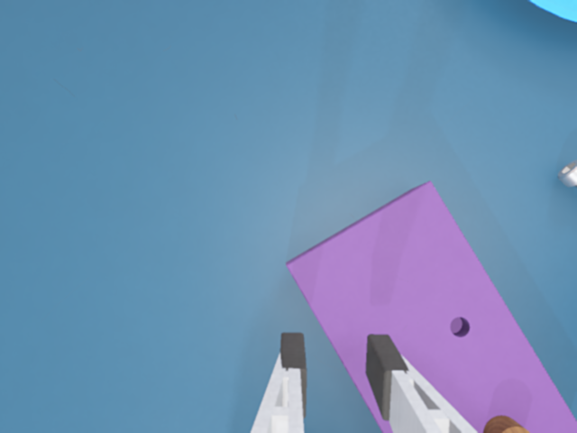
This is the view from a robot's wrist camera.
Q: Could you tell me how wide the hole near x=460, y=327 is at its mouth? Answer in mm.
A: 8
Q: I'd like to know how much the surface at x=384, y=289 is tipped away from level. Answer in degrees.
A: 0
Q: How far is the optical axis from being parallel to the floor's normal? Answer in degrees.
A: 4
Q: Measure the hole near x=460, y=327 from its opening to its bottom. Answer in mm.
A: 7
